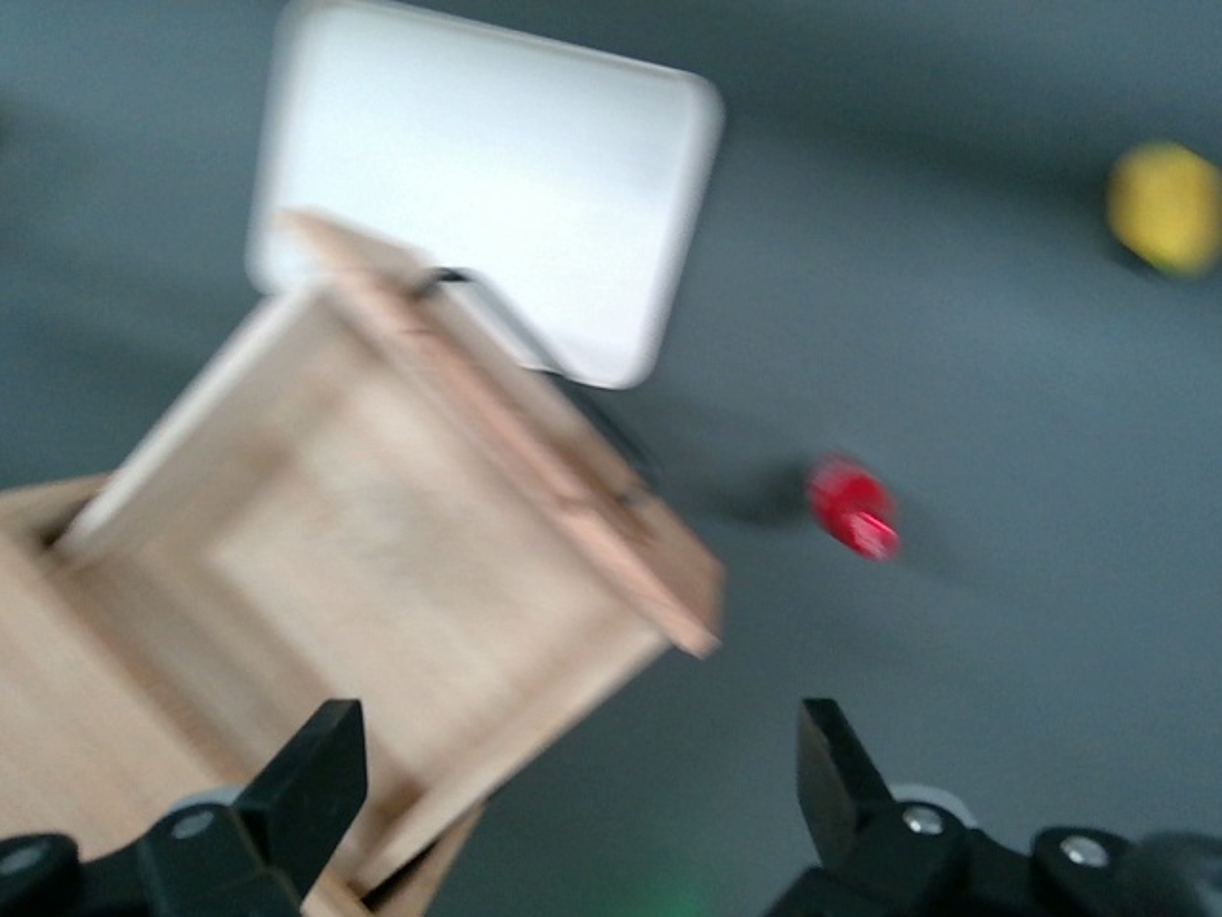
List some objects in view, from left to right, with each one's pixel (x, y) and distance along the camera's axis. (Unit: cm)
1. wooden drawer box: [361, 495], 42.1 cm
2. white tray: [569, 178], 62.9 cm
3. yellow block: [1163, 197], 49.7 cm

